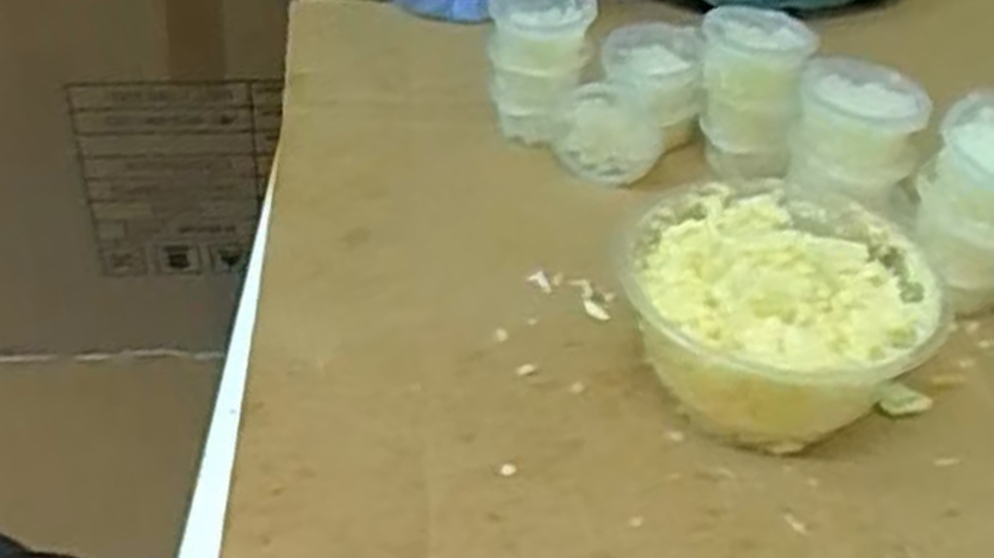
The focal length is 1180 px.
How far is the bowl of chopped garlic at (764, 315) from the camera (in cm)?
42.7
